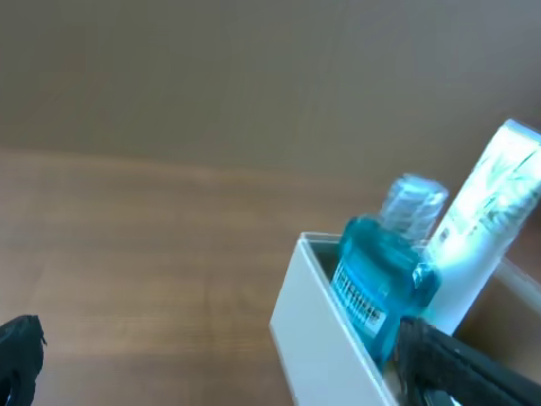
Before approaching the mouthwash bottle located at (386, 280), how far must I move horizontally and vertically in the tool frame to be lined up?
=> 107 mm right, then 75 mm down
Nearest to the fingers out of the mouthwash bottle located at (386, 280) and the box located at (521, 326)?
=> the mouthwash bottle
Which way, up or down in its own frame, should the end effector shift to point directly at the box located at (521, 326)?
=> down
